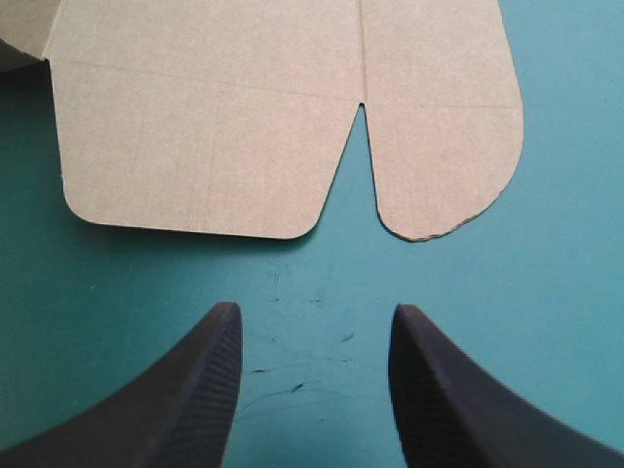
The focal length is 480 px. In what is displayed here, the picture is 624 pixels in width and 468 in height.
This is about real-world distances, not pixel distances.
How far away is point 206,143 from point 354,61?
0.115m

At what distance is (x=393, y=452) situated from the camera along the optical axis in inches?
8.37

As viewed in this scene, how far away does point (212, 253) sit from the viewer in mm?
252

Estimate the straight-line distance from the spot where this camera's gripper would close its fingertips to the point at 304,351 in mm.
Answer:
114

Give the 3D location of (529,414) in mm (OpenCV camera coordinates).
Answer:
(34, 31, 74)

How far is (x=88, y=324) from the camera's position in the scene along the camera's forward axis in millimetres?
233

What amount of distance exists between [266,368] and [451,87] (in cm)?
20.5

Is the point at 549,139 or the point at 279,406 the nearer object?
the point at 279,406

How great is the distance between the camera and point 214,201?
252mm

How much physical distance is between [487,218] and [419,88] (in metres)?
0.096

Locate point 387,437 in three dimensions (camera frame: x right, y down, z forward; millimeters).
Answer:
(34, 100, 215)

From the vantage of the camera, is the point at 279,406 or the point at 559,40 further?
the point at 559,40

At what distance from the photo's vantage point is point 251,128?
0.916 feet

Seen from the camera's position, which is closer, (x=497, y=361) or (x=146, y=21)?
(x=497, y=361)

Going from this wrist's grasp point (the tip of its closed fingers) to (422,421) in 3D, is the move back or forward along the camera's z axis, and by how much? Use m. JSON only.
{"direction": "back", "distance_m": 0.029}

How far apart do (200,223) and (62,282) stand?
0.074 m

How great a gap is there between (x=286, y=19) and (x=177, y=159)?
136mm

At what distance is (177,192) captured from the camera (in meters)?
0.250

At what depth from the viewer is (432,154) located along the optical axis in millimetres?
284

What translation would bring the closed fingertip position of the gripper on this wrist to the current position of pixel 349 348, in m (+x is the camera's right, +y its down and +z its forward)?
(0.017, 0.034, 0.110)

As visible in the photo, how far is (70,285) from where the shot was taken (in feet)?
0.794

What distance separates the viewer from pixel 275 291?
244 mm

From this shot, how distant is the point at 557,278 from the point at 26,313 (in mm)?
266

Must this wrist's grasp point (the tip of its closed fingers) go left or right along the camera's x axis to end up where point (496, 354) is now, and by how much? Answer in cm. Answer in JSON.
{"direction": "right", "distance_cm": 8.8}

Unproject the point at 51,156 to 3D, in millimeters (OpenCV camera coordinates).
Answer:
(-147, -31, 275)
